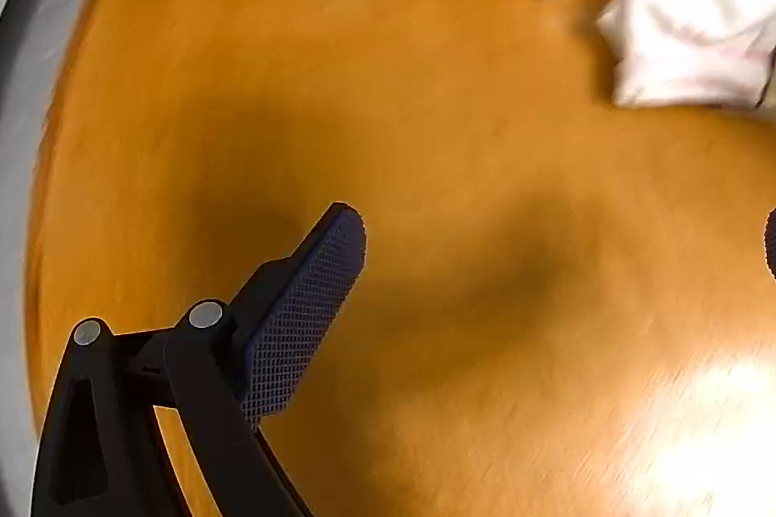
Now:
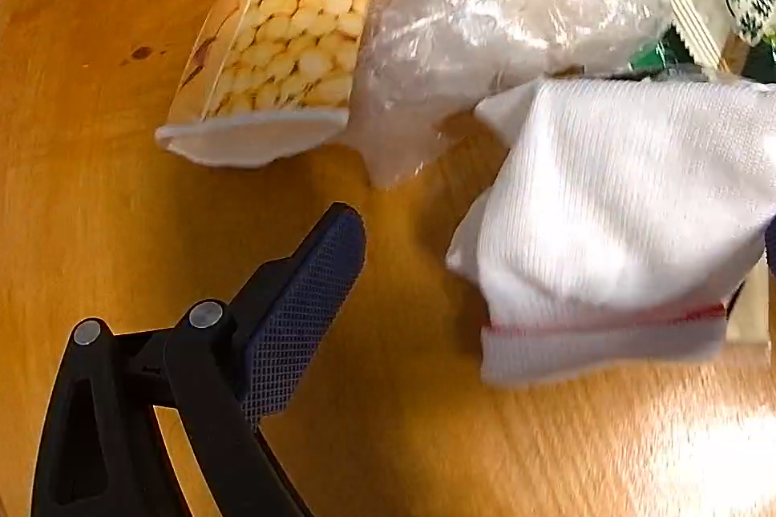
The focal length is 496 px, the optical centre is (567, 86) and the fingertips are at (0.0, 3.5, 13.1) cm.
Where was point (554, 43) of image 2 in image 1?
out of view
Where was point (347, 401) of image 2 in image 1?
[507, 130]
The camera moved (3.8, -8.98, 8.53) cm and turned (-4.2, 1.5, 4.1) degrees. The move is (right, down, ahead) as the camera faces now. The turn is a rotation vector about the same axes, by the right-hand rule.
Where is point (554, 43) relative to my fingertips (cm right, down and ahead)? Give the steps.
In image 1: out of view, so can't triangulate
Depth by eye: about 12.8 cm
Right of the camera = (x - centre x) * depth / focal length = (554 - 567) * 12.8 / 496 = -0.3 cm
Down from the camera = (y - centre y) * depth / focal length = (43 - 86) * 12.8 / 496 = -1.1 cm
Offset = (right, down, depth) - fingertips = (-0.3, -1.1, 12.8) - (0.0, 3.5, 13.1) = (-0.3, -4.6, -0.3) cm
Between the fingers? no
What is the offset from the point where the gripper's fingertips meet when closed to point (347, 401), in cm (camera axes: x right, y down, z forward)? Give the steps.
In image 1: (507, 130)
Lens distortion: too large to triangulate
Depth by eye: about 11.7 cm
Right of the camera: about -6.7 cm
Down from the camera: about 9.6 cm
Offset = (right, down, depth) - fingertips = (-6.7, 9.6, 11.7) - (0.0, 3.5, 13.1) = (-6.7, 6.1, -1.4) cm
Between the fingers? no
